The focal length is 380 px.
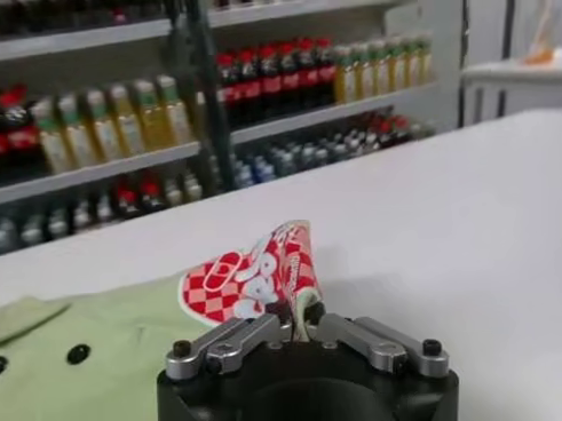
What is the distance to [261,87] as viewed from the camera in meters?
1.265

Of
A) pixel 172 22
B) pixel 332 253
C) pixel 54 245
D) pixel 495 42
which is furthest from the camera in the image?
pixel 495 42

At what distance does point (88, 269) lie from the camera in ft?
1.338

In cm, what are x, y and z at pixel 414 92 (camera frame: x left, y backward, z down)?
(-51.6, -145.8, -45.6)

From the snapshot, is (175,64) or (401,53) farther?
(401,53)

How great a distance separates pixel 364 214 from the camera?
17.52 inches

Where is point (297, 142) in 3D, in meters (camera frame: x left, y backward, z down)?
(-0.066, -1.570, -0.283)

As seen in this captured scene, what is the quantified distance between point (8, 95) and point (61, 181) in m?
0.274

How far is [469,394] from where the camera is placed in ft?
0.748

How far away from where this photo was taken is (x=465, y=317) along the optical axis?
0.285 meters

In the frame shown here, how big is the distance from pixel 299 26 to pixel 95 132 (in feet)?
3.036

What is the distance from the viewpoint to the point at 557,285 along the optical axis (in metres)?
0.303

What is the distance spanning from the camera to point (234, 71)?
1.212 metres

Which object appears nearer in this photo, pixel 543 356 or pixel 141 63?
pixel 543 356

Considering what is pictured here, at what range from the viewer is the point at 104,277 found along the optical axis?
391 mm

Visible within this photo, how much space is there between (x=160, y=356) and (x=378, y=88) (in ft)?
4.455

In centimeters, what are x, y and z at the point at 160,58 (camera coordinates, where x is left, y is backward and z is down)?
(44.3, -137.5, -55.7)

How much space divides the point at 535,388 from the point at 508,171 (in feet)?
1.160

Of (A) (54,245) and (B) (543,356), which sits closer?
(B) (543,356)

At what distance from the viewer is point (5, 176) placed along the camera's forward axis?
3.424 feet

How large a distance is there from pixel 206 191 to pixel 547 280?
1093 millimetres

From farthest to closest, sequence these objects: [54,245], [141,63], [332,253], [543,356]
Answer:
[141,63], [54,245], [332,253], [543,356]

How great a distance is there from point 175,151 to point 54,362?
961mm
